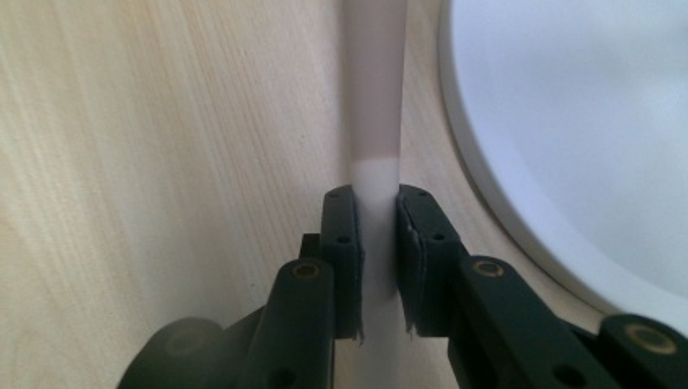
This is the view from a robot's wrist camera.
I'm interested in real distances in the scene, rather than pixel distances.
Input: Give me the direct distance from the spot at (438, 177) to the spot at (523, 119). No need to be exact. Reply in plain English.
Output: approx 0.03 m
Input: Could you check if the spot at (438, 177) is closer to the camera than 0.097 m? Reply YES or NO.
Output: NO
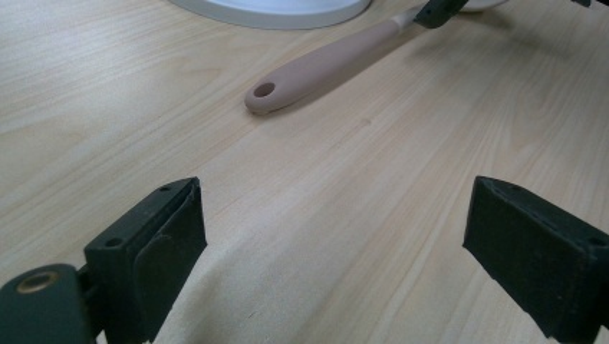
Input: Give me the direct distance from the spot at (193, 245) to the spot at (220, 241). No need to be exact. Reply in plain English.
Output: approx 0.05 m
Input: Could you check if the spot at (20, 119) is closer to the camera than 0.24 m? Reply YES or NO.
Output: YES
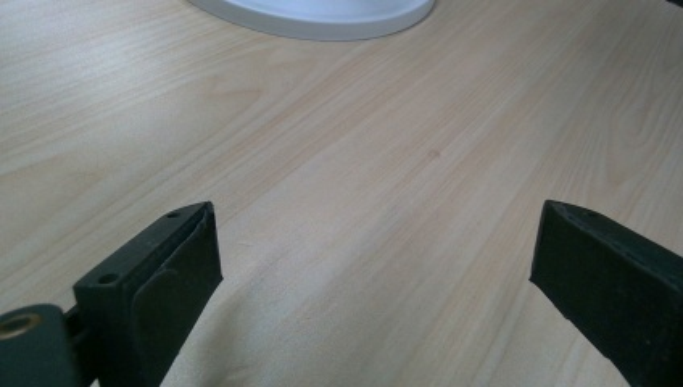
Input: Give me the direct distance from the spot at (466, 168) to the spot at (368, 137). No need to be exact. Reply in plain English.
Output: approx 0.05 m
Input: Could you check if the spot at (329, 136) is closer to the camera than 0.35 m? Reply YES or NO.
Output: YES
